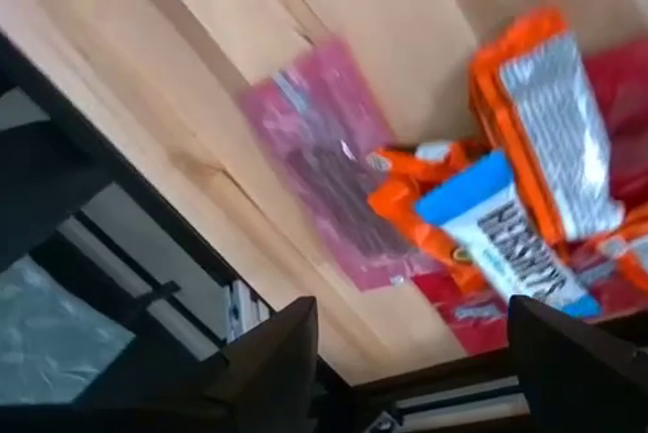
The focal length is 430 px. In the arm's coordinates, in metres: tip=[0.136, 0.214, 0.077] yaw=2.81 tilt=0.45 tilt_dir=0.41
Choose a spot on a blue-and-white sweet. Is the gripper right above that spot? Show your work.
Blue-and-white sweet: pixel (503, 253)
Where the gripper would land: (460, 207)
Offset right in the image: about 0.017 m
Offset up in the image: about -0.019 m
Image right, in the arm's axes = (cos(yaw), sin(yaw)) = (cos(2.81), sin(2.81)) = (-0.946, 0.326)
Image up, in the arm's axes = (-sin(yaw), cos(yaw)) = (-0.326, -0.946)
Move = offset right * image right + offset up * image up = 0.017 * (-0.946, 0.326) + (-0.019) * (-0.326, -0.946) = (-0.010, 0.024) m
New position = tip + move = (0.136, 0.214) + (-0.010, 0.024) = (0.126, 0.238) m
Distance to move = sqrt((-0.010)^2 + 0.024^2) = 0.026 m
Lined up (within 0.02 m)? 0.026 >= 0.02, so no
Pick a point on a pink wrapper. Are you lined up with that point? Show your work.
Pink wrapper: pixel (330, 159)
Where the gripper would land: (460, 207)
Offset right in the image: about -0.064 m
Offset up in the image: about -0.007 m (as if seen from straight overhead; perspective puts the point's pixel above the landing spot)
Image right, in the arm's axes = (cos(yaw), sin(yaw)) = (cos(2.81), sin(2.81)) = (-0.946, 0.326)
Image up, in the arm's axes = (-sin(yaw), cos(yaw)) = (-0.326, -0.946)
Move = offset right * image right + offset up * image up = -0.064 * (-0.946, 0.326) + (-0.007) * (-0.326, -0.946) = (0.063, -0.014) m
New position = tip + move = (0.136, 0.214) + (0.063, -0.014) = (0.199, 0.200) m
Distance to move = sqrt(0.063^2 + (-0.014)^2) = 0.065 m
Lined up (within 0.02 m)? 0.065 >= 0.02, so no
